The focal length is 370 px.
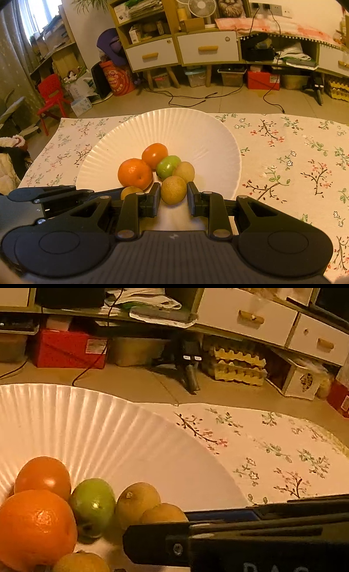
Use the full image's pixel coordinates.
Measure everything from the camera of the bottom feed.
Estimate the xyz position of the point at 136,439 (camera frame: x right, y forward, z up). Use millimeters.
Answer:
(-26, 248, -6)

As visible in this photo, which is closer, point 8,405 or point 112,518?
point 112,518

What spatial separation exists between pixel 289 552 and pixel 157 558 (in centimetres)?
7.8

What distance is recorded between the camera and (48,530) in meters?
0.151

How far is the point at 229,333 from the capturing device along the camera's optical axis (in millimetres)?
1320

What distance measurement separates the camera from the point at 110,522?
0.642ft

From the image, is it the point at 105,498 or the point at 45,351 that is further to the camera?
the point at 45,351

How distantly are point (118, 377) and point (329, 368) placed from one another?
1.127 m

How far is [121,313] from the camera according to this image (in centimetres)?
108.0

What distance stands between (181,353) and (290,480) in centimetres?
97.4

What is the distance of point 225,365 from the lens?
1406mm

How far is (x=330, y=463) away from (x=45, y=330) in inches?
35.49

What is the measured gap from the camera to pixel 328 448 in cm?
42.0

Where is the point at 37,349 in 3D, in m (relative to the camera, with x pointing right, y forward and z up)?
(-0.402, 1.053, 0.256)

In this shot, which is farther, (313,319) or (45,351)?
(313,319)

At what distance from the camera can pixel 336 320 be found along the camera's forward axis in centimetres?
153.5

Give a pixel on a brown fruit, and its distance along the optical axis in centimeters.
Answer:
(136,501), 19.3 centimeters

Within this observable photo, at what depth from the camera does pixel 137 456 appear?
9.52 inches
